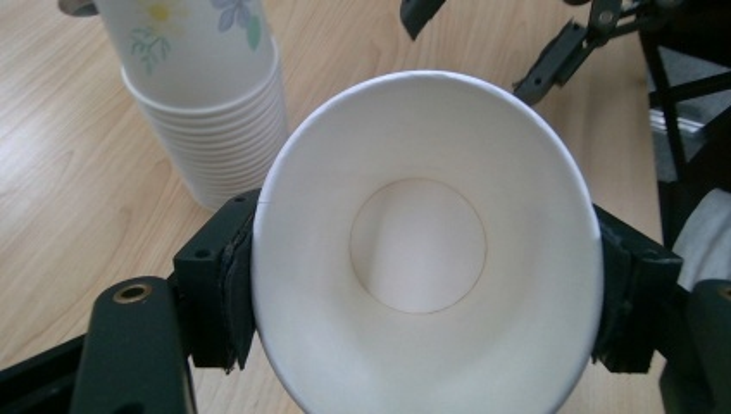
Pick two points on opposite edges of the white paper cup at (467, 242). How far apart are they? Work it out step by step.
Real span ~ 7.1 cm
Edges: (254, 242), (600, 242)
Span in the image = 600 - 254 = 346 px
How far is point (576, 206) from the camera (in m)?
0.08
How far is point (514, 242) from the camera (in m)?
0.09
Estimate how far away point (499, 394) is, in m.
0.08
